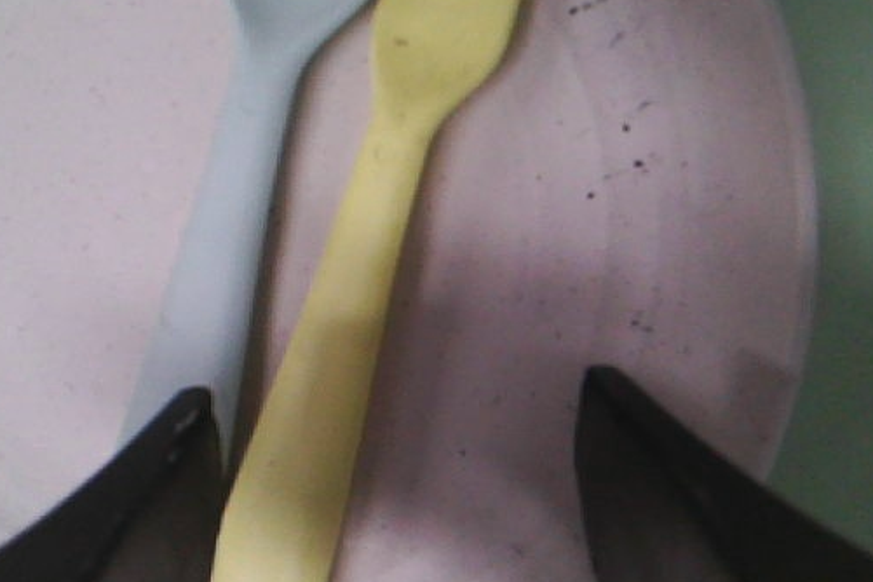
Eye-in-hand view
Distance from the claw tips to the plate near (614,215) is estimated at 2.4 in.
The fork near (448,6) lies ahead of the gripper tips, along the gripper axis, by 2.1 in.
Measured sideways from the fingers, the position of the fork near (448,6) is 0.3 in right.
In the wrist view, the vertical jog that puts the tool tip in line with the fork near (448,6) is 2.0 in up.
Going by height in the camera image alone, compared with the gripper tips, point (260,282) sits higher.
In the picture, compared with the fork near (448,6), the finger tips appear lower.
